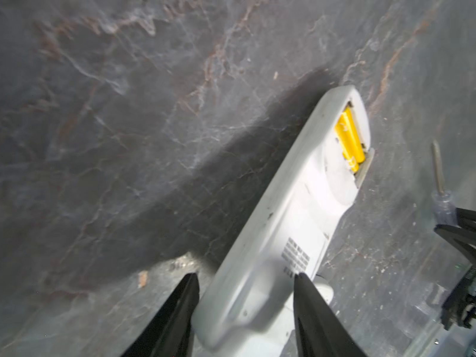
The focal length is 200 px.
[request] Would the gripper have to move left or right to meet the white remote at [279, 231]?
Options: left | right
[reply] right
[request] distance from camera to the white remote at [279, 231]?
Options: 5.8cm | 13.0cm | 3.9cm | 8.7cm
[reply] 8.7cm
